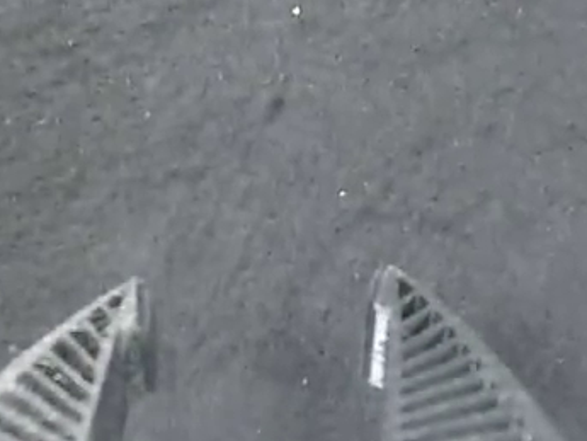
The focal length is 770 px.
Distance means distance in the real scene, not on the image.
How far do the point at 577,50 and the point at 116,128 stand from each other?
106 mm

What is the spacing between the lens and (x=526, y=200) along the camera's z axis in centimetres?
17.2

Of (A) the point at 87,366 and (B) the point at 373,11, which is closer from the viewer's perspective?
(A) the point at 87,366

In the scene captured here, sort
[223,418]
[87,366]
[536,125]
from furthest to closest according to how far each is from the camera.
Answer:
[536,125] > [223,418] > [87,366]

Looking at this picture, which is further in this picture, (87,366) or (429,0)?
(429,0)

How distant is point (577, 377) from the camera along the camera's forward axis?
162 millimetres

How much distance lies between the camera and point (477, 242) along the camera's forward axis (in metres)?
0.168

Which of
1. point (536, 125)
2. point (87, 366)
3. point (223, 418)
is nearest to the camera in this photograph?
point (87, 366)

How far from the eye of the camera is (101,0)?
17.7cm

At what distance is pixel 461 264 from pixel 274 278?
3.9 centimetres

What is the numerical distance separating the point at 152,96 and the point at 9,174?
3.6 cm

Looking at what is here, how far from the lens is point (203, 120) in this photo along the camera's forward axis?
171 millimetres

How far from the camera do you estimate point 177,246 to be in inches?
6.44

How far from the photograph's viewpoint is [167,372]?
157mm

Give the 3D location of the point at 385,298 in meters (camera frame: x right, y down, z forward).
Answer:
(0.015, 0.013, 0.127)

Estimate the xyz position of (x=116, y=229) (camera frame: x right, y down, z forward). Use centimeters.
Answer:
(-3.8, 0.2, 16.4)

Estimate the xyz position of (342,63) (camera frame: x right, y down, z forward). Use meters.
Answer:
(0.011, -0.036, 0.177)

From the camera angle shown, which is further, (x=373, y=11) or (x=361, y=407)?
(x=373, y=11)

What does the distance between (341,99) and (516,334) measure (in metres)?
0.062

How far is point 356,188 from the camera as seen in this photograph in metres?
0.170

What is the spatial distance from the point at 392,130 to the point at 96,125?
66 millimetres

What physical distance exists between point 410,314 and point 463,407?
25 mm

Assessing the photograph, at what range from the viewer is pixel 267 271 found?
164 mm
